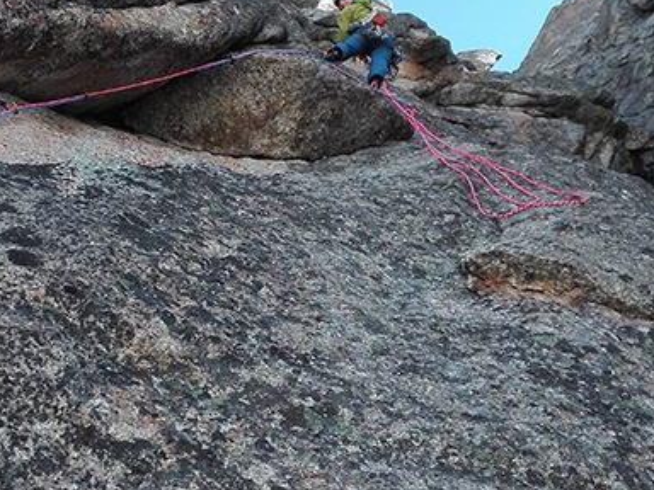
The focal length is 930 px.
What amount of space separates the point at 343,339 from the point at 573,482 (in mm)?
1652

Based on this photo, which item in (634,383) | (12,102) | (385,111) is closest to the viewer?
(634,383)

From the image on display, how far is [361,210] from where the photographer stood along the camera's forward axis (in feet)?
28.2

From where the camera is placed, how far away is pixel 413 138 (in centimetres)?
1100

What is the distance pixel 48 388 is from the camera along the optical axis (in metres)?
4.73

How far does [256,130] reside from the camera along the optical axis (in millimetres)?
10147

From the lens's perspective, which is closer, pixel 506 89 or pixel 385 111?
pixel 385 111

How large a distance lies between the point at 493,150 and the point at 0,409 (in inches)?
288

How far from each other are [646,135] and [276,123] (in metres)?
6.81

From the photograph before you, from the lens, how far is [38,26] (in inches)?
316

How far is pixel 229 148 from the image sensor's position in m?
10.1

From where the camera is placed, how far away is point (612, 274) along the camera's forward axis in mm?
7611

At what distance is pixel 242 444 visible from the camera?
16.5ft

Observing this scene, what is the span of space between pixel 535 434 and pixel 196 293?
2.21m

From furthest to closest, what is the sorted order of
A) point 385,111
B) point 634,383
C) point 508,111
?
point 508,111 → point 385,111 → point 634,383

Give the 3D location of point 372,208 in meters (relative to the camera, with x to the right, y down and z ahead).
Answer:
(0.39, -0.34, 8.68)

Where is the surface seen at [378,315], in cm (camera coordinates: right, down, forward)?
(35, 50, 690)

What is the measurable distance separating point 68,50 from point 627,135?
889cm

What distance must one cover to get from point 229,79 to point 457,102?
4.31 metres

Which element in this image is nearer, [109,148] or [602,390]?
[602,390]

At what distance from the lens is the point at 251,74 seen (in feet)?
33.7

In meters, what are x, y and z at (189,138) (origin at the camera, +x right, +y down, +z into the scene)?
(-1.50, -1.17, 10.13)

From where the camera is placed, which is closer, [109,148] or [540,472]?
[540,472]
